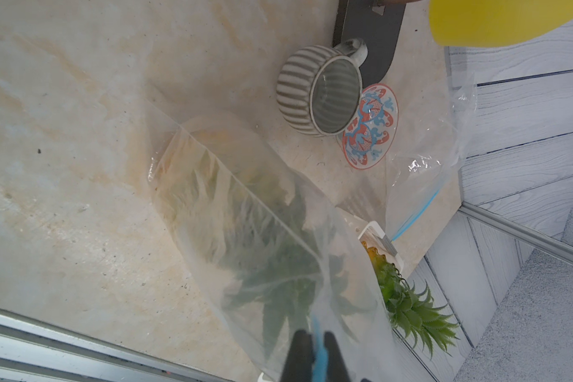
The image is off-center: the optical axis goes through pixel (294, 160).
Assuming camera axes x forward, y right, z down, what's the position vector of the pineapple with respect to the gripper fingertips, in cm? (35.6, 17.4, 15.2)
What would the camera-frame (x forward, y right, z down) coordinates of the striped mug be, in cm, if you shifted the origin to the gripper's fingertips? (21.1, 1.5, -16.1)
